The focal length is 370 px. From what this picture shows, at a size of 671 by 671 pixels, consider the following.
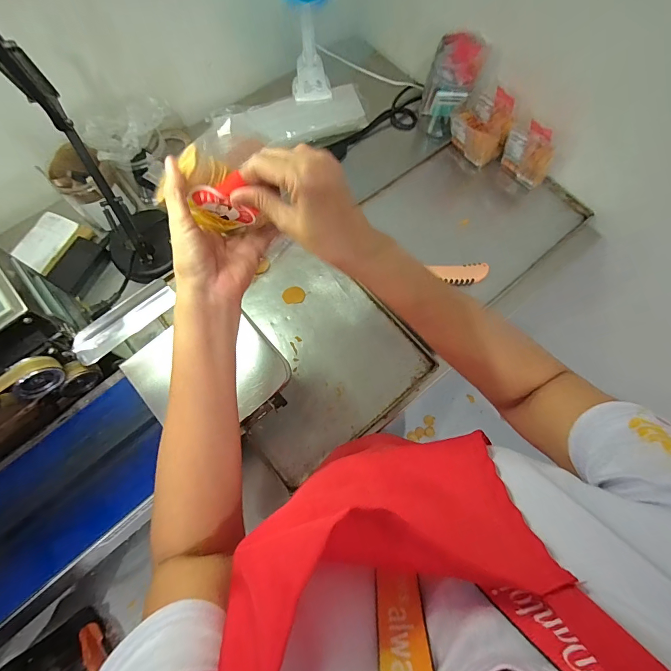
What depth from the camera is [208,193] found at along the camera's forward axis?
0.317 m

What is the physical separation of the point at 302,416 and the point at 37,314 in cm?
36.8

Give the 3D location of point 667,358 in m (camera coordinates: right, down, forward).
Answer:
(0.689, 0.048, 0.761)

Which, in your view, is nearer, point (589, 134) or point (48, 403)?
point (48, 403)

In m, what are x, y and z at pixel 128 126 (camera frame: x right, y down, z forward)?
(-0.354, -0.358, 0.627)

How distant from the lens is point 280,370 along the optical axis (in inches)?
18.00

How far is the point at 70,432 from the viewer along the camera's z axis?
0.424 metres

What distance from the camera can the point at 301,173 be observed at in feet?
0.862

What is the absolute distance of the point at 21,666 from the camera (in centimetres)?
45.3

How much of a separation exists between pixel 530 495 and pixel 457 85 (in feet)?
2.437

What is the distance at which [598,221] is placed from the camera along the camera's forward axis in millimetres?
722

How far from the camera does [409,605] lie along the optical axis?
0.198 m

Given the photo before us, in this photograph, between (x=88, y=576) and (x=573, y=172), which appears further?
(x=573, y=172)

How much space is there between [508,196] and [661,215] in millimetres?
248

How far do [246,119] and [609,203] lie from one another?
2.379ft

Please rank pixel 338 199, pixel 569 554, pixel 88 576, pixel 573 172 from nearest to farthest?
pixel 569 554 < pixel 338 199 < pixel 88 576 < pixel 573 172

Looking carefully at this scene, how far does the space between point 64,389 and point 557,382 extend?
534mm

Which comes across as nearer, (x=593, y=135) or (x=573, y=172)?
(x=593, y=135)

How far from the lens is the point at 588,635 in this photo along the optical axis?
0.153 metres

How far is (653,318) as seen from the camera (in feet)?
2.438

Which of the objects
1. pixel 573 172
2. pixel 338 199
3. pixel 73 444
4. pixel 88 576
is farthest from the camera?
pixel 573 172

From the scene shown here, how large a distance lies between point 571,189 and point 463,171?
0.211 metres

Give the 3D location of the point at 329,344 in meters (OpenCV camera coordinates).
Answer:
(-0.010, 0.015, 0.639)
